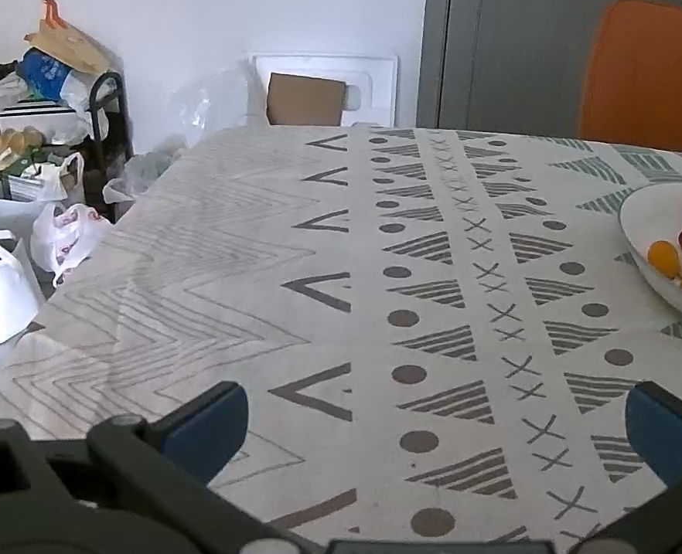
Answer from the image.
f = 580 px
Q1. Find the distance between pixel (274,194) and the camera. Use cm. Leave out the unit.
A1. 48.5

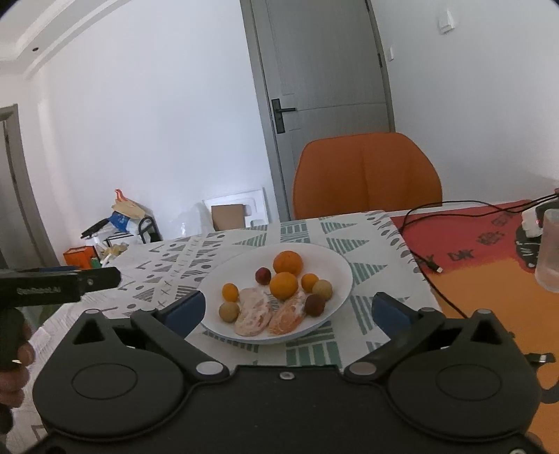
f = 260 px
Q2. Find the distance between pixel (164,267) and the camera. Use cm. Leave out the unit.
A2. 49.4

